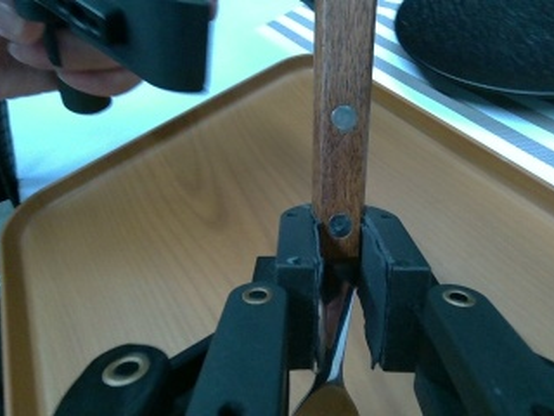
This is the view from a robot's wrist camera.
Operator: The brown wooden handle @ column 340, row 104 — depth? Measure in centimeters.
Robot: Around 7.8 centimeters.
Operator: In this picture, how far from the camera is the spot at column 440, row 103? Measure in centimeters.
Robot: That's 25.2 centimeters.
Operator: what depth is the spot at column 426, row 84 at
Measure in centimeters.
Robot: It's 26.9 centimeters away.
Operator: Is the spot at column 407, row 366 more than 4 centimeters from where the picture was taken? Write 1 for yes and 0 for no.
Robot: 1
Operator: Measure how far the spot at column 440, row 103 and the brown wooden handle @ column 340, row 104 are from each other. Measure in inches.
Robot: 8.2 inches or so.
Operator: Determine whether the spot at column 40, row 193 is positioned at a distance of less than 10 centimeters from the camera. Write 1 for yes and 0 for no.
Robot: 0
